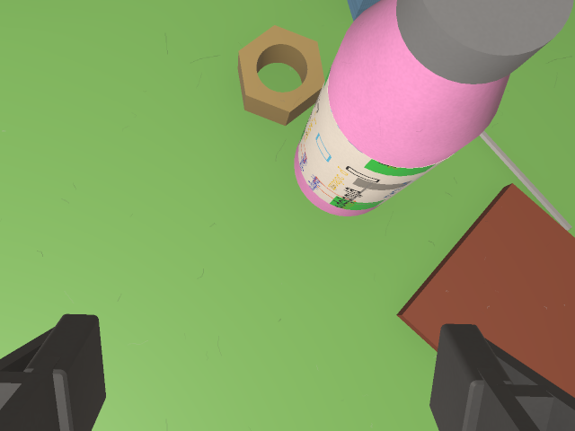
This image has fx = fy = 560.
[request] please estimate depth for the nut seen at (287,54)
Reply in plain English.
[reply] 231 millimetres or so.
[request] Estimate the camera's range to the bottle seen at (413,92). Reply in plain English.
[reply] I'd estimate 124 millimetres.
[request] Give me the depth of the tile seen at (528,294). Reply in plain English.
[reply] Close to 227 millimetres.
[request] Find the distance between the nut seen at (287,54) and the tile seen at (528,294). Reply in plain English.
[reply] Best guess: 138 millimetres.
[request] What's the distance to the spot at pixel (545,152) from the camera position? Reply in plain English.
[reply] Maybe 246 millimetres.
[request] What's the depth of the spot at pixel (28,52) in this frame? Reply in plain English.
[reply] Around 229 millimetres.
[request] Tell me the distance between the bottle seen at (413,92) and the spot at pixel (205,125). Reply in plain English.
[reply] Straight line: 126 millimetres.
